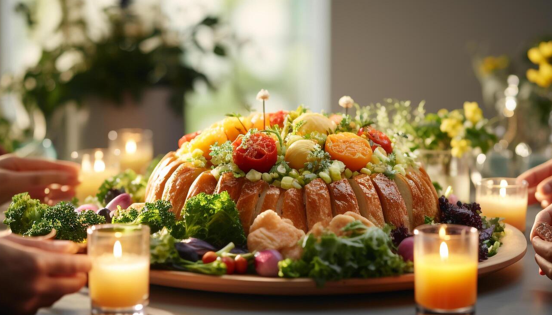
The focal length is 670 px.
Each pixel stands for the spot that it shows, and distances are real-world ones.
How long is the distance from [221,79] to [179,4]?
43.7 inches

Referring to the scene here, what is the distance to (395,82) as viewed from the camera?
836 cm

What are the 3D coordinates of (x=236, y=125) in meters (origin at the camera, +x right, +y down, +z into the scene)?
(-0.15, -0.12, 2.54)

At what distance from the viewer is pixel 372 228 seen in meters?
1.91

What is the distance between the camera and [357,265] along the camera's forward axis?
5.95 feet

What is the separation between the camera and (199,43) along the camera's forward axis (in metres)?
5.94

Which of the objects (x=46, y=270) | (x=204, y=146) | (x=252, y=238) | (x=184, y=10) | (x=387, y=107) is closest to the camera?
(x=46, y=270)

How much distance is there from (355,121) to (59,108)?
13.4 ft

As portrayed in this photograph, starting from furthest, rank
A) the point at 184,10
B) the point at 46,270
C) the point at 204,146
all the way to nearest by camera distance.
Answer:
the point at 184,10 → the point at 204,146 → the point at 46,270

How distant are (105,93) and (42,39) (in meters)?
2.42

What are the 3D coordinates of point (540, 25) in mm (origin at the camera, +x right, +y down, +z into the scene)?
(3203, -1604, 8033)

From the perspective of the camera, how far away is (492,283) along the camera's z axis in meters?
2.06

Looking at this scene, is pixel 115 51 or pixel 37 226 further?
pixel 115 51

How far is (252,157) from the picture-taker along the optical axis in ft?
7.25

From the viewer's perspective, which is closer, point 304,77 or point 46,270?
point 46,270

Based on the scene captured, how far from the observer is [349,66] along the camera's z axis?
8.42 meters

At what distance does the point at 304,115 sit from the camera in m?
2.49

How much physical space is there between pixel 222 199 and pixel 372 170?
58 centimetres

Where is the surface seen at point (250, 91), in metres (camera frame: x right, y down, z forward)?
(-0.33, -0.86, 8.79)

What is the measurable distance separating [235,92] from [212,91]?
8.91 feet

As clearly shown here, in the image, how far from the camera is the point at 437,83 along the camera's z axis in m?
8.29

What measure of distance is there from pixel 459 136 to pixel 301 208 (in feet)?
5.25

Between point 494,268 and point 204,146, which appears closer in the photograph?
point 494,268
